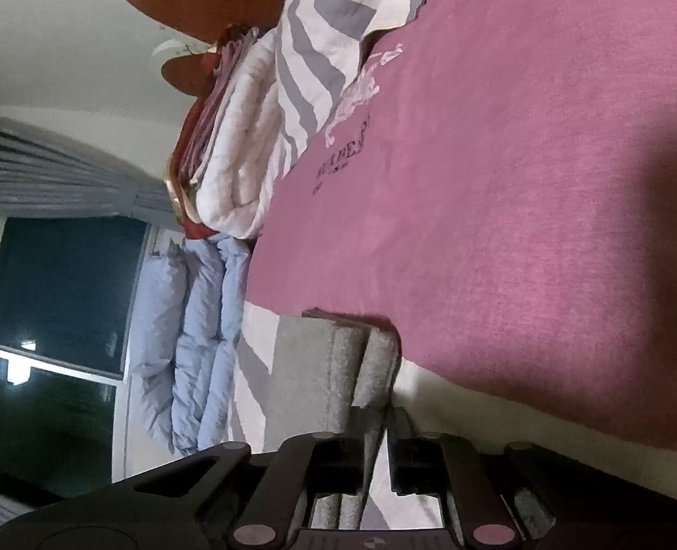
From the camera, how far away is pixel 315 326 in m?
0.21

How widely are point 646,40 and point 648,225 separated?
5.4cm

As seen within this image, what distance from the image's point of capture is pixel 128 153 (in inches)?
66.47

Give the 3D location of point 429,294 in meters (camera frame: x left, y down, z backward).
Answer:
(-0.034, 0.007, -0.151)

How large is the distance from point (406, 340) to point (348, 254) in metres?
0.10

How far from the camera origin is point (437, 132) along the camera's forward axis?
177 millimetres

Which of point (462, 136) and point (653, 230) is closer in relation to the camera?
point (653, 230)

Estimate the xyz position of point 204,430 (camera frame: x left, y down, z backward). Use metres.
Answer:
(0.321, 0.353, -0.869)

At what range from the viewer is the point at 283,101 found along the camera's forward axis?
58.6cm

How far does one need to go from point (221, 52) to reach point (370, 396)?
1.02m

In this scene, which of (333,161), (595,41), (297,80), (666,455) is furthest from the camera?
(297,80)

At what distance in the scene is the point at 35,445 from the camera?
1490 millimetres

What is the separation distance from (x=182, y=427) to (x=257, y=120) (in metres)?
0.72

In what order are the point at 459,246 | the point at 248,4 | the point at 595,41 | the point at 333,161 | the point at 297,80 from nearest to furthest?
the point at 595,41
the point at 459,246
the point at 333,161
the point at 297,80
the point at 248,4

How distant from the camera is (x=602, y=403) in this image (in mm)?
71

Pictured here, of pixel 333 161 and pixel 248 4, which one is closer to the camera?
pixel 333 161

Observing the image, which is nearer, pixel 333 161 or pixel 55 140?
pixel 333 161

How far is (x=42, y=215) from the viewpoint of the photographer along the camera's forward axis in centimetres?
150.3

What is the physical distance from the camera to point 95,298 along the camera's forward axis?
5.457 feet

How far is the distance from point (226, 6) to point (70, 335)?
1.56m

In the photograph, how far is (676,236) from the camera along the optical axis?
6.2 cm

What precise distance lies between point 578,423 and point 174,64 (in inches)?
54.30

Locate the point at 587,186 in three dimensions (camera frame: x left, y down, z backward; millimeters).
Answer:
(-62, -24, -88)
